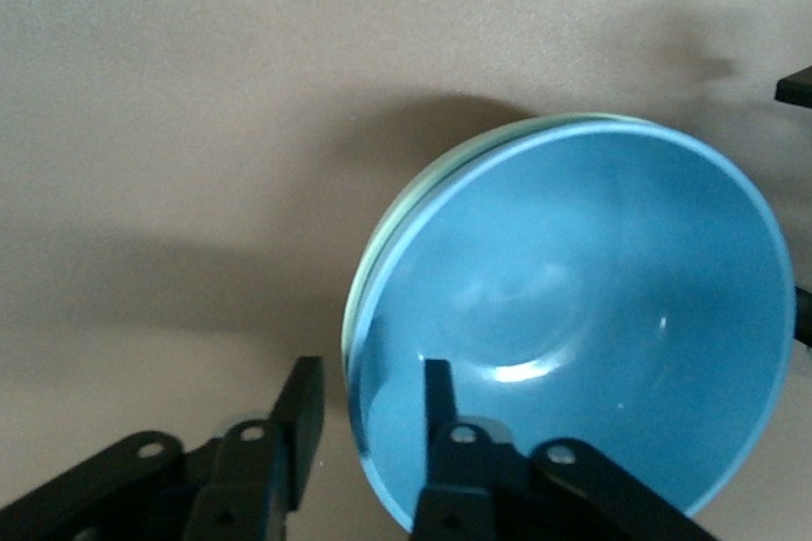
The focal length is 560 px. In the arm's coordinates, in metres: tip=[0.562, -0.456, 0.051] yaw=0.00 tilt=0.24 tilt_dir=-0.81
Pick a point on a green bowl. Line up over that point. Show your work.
Green bowl: pixel (358, 290)
Spot straight below the gripper: (372, 411)
Error right in the picture ≈ -0.003 m
Error up in the picture ≈ 0.041 m
Picture right, in the arm's axes = (cos(yaw), sin(yaw)) = (cos(0.00), sin(0.00)) = (1.000, 0.000)
Picture up, in the arm's axes = (-sin(yaw), cos(yaw)) = (0.000, 1.000)
Move = error right × picture right + error up × picture up = -0.003 × (1.000, 0.000) + 0.041 × (0.000, 1.000) = (-0.003, 0.041) m
Target = tip + move = (0.562, -0.456) + (-0.003, 0.041) = (0.559, -0.415) m
Distance to move = √((-0.003)² + 0.041²) = 0.041 m
Lined up to begin with (within 0.02 m)? 0.041 ≥ 0.02, so no
